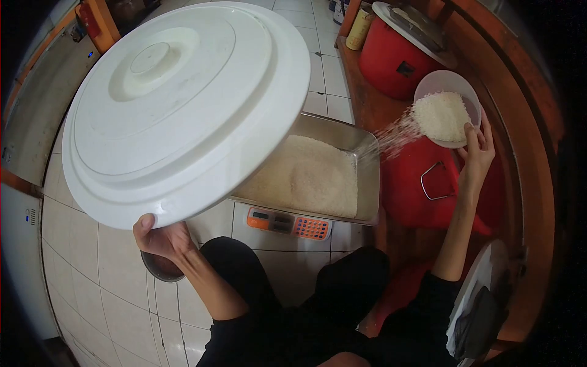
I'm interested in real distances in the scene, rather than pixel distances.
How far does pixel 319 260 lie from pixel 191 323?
0.630 meters

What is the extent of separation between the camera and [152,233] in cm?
18.9

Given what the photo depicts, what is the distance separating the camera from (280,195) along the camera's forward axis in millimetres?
554

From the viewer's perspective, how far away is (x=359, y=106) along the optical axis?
0.825m

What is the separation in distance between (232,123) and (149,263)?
2.249 ft

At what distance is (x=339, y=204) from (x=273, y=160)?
26.4 cm

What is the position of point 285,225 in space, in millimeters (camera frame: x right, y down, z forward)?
(11, 154, 668)

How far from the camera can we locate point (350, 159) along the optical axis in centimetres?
70.4

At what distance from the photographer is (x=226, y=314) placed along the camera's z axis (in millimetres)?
267

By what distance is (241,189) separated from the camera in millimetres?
580

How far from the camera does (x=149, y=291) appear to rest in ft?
1.865

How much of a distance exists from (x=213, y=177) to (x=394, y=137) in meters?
0.299

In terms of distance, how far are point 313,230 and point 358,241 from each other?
0.774ft

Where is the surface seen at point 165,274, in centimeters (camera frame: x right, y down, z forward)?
(-44.1, 34.5, 54.4)

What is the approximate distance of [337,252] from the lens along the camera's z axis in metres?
0.718

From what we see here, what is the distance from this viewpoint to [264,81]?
0.214 metres

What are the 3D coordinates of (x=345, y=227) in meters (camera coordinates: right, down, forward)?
(0.269, 0.193, 0.760)
